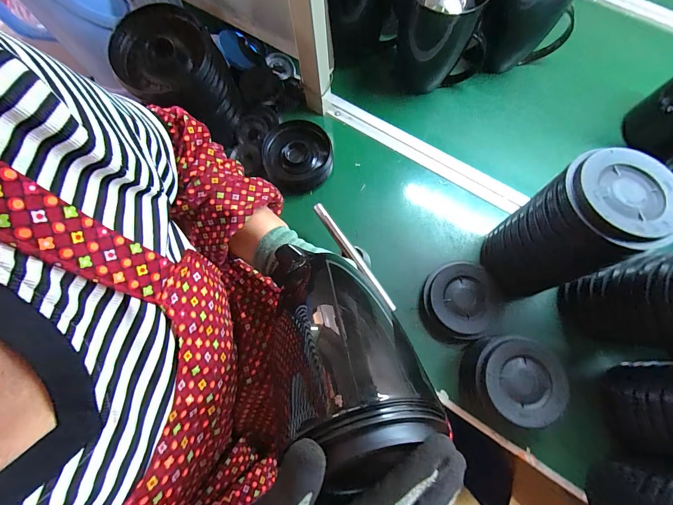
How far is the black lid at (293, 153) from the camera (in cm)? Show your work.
Endpoints: (297, 119), (297, 196)
Real span ≈ 13.8 cm
Apparent span = 196 − 119 = 77 px
Focal length ≈ 320 px
Distance from the camera = focal length × real span / apparent span = 320 × 13.8 / 77 = 57.4 cm
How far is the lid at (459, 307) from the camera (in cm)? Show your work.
Endpoints: (418, 302), (501, 302)
Real span ≈ 13.1 cm
Apparent span = 501 − 418 = 83 px
Distance from the camera = focal length × real span / apparent span = 320 × 13.1 / 83 = 50.5 cm
